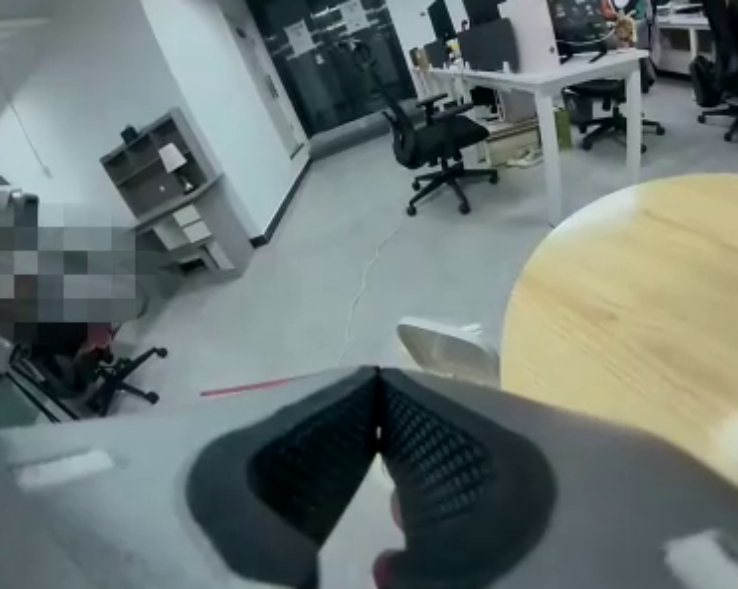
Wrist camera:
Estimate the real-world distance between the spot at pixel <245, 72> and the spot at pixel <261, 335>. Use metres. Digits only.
2.84
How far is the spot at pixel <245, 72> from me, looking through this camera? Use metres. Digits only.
2.53
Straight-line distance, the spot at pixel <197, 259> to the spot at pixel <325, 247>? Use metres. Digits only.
1.38
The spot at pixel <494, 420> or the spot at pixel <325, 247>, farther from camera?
spot at pixel <325, 247>
